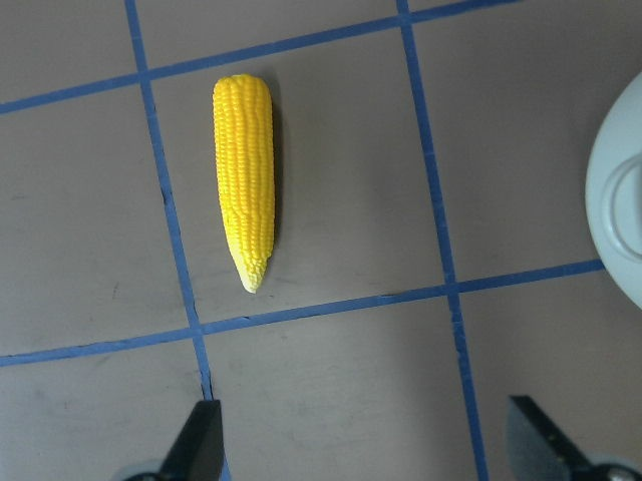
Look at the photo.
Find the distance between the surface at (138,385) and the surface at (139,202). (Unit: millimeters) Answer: 174 mm
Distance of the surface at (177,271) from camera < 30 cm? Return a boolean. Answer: false
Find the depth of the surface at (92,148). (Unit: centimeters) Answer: 43 cm
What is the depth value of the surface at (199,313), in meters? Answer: 0.43 m
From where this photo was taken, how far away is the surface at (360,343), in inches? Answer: 17 in
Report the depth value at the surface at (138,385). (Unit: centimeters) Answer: 44 cm
